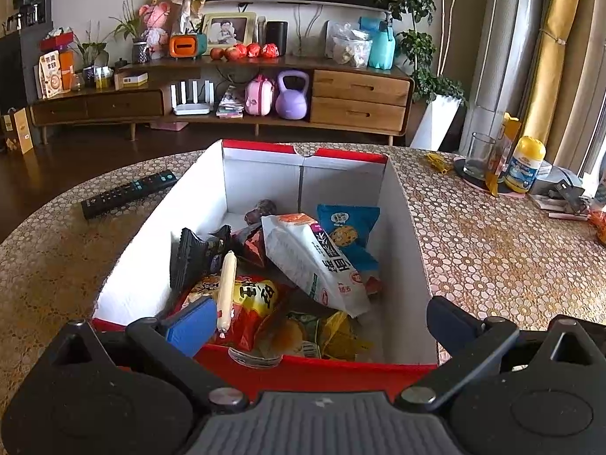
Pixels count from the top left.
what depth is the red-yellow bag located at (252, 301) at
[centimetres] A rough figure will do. Its depth is about 26cm.
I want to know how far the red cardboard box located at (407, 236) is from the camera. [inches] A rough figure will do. Roughly 11in from the viewpoint.
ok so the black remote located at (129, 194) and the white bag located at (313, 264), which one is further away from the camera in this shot The black remote sits farther back.
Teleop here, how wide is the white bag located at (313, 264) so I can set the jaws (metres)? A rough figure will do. That'd be about 0.05m.
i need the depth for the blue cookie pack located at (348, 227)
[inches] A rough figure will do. It's about 13in away.
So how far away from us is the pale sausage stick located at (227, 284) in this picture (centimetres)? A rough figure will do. Close to 26cm.
